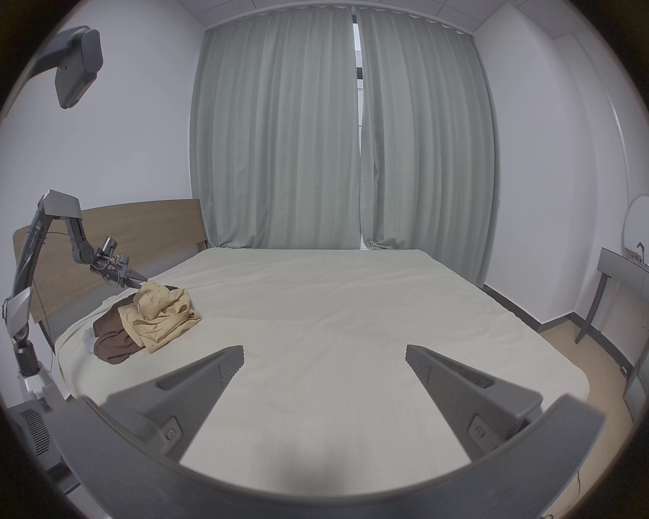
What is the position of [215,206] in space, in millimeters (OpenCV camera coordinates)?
(-986, -482, 1395)

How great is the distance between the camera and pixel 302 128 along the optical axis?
1168mm

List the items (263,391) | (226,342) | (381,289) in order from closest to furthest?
1. (263,391)
2. (226,342)
3. (381,289)

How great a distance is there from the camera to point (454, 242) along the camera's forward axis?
4.453ft

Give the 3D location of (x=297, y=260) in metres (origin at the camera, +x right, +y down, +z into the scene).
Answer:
(-0.176, 0.003, 1.176)

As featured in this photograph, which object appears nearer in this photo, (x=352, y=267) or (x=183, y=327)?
(x=183, y=327)

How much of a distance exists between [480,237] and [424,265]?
2.852 ft

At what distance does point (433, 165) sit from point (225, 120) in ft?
5.97

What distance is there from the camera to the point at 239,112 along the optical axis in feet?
3.70

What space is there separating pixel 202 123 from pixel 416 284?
207.3cm

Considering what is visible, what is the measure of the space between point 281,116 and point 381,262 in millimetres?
1365

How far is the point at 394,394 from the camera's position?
0.972 feet

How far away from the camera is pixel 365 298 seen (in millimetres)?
697

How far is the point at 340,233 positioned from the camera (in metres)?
1.46

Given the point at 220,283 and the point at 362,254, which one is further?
the point at 362,254

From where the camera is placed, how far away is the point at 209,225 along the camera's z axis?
1.45 m

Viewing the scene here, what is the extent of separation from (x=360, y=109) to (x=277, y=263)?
4.470 ft

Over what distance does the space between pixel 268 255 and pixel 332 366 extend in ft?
3.39

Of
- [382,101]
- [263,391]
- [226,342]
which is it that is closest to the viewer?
[263,391]

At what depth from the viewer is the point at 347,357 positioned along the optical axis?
408 mm

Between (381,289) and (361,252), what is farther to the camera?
(361,252)

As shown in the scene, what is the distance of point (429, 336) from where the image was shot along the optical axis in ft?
1.49

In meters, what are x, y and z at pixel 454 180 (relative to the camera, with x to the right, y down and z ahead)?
(1.102, -0.664, 1.186)
